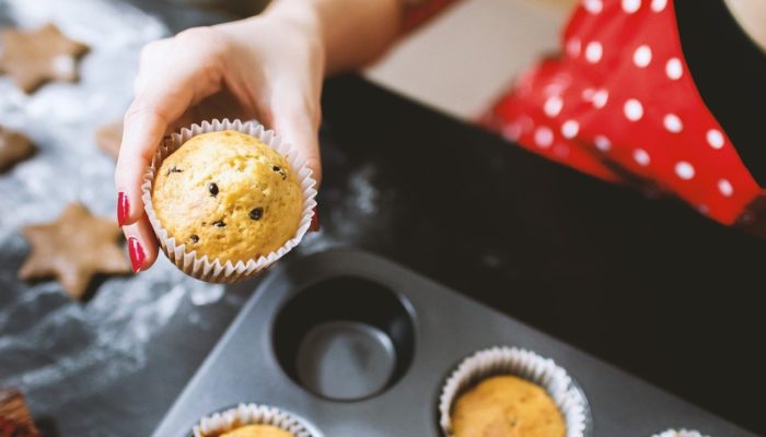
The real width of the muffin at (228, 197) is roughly 65 mm.
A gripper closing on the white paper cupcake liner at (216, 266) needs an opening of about 73 mm.
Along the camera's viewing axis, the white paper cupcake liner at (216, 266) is 463 mm out.
